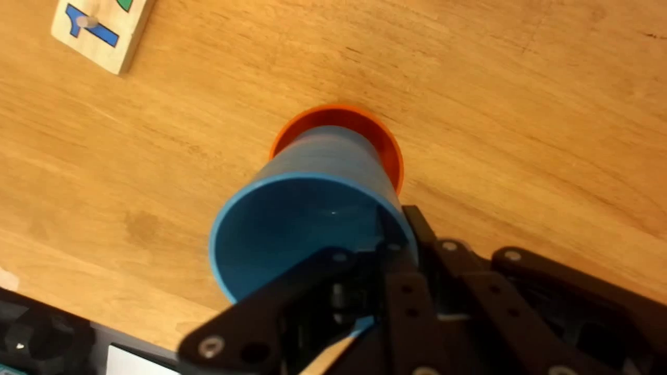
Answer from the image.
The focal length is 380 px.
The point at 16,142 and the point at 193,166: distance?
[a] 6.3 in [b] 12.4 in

[a] 6.3 in

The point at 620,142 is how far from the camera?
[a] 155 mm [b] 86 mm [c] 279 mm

[c] 279 mm

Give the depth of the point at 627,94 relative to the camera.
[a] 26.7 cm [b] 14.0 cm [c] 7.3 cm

[a] 26.7 cm

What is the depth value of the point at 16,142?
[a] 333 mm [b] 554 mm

[a] 333 mm

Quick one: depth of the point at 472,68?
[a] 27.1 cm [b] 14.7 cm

[a] 27.1 cm

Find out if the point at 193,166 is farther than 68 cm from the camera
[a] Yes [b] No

[b] No

